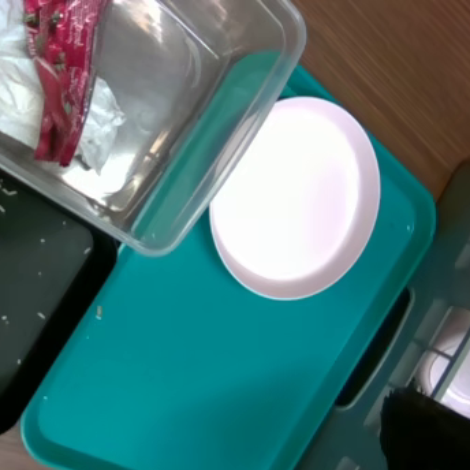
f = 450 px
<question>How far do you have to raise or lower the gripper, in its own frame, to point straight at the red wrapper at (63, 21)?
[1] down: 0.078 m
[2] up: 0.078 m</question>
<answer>[2]</answer>
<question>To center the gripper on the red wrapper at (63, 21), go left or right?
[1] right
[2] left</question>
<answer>[2]</answer>
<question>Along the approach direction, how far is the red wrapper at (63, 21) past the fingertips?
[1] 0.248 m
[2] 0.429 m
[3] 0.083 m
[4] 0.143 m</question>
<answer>[1]</answer>
